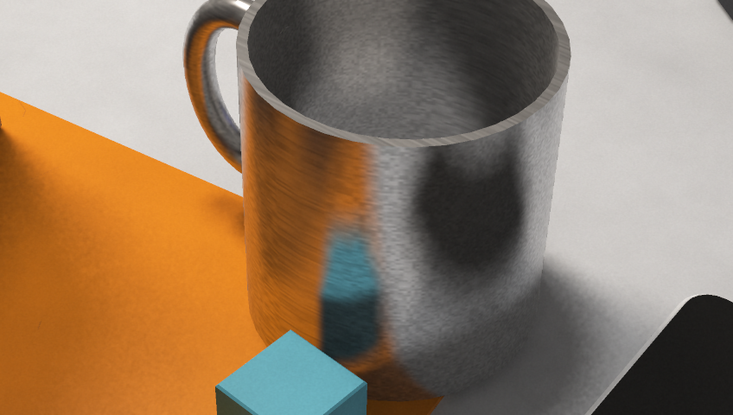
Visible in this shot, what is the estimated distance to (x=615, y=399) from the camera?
1.414 feet

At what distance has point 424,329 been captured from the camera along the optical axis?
1.373 feet

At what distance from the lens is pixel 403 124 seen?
18.89 inches

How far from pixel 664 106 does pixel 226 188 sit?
0.161 meters

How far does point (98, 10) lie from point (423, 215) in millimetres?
240

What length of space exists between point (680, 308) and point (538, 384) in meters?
0.051

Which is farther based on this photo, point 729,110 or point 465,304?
point 729,110

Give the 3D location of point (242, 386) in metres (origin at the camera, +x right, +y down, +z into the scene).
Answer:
(-0.033, 0.047, 0.403)

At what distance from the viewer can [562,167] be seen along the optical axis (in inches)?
20.46

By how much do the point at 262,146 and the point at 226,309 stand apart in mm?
81

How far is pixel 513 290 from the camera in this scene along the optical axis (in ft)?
1.401

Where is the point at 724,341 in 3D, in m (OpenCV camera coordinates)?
(0.106, 0.039, 0.449)

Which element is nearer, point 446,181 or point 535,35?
point 446,181

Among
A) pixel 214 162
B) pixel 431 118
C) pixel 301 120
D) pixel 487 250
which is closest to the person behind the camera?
pixel 301 120

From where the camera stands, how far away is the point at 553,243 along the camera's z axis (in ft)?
1.612

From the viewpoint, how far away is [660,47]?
22.57 inches

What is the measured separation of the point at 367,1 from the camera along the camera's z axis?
1.469 ft
